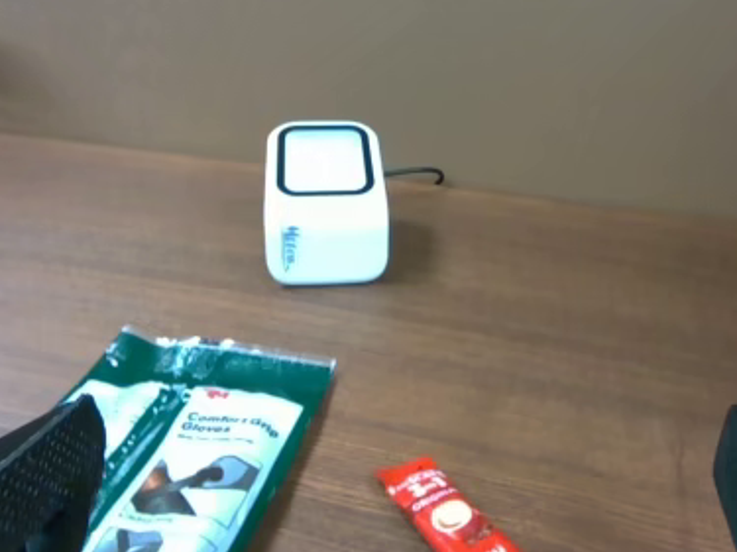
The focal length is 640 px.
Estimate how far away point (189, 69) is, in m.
0.656
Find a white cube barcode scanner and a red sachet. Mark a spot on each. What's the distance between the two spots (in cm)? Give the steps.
White cube barcode scanner: pixel (327, 219), depth ≈ 44.9 cm
Red sachet: pixel (405, 478), depth ≈ 30.8 cm
Gap across the image ≈ 13.4 cm
Depth gap = 44.9 − 30.8 = 14.1 cm
Total distance = √(gap across the image² + depth gap²) = √(13.4² + 14.1²) = 19.5 cm
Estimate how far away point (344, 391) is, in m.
0.371
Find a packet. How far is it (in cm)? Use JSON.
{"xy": [209, 401], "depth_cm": 33.6}
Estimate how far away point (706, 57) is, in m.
0.541
